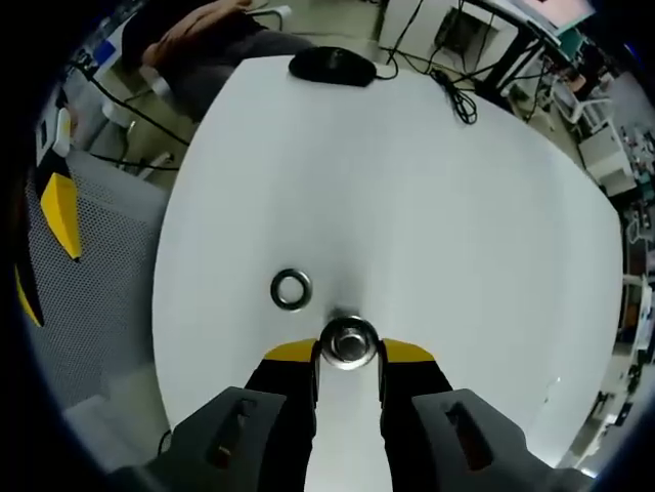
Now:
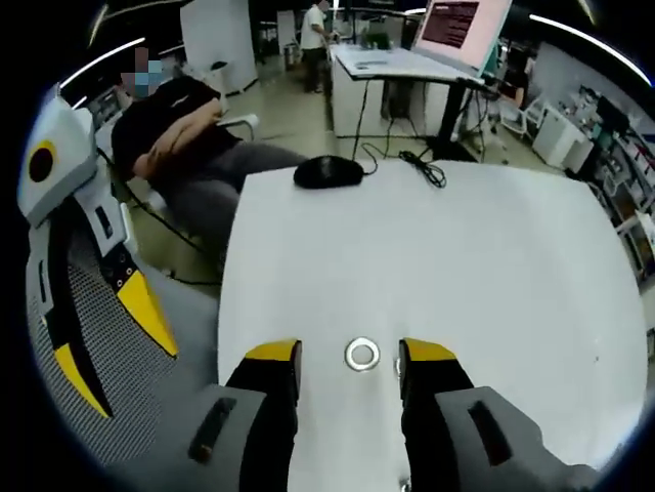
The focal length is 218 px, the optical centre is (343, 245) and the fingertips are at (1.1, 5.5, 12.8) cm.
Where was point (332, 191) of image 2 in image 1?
[331, 87]
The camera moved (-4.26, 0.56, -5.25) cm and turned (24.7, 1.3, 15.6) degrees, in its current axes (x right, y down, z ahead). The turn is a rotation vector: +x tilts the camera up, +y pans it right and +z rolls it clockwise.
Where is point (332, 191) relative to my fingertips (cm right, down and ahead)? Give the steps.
In image 1: (331, 87)
Lens distortion: too large to triangulate
Estimated depth ~ 33.6 cm
Right of the camera ~ -1.7 cm
Down from the camera ~ -8.5 cm
Offset = (right, down, depth) - fingertips = (-1.7, -8.5, 33.6) - (1.1, 5.5, 12.8) = (-2.8, -14.0, 20.8) cm
Is that point where the fingertips would close? no
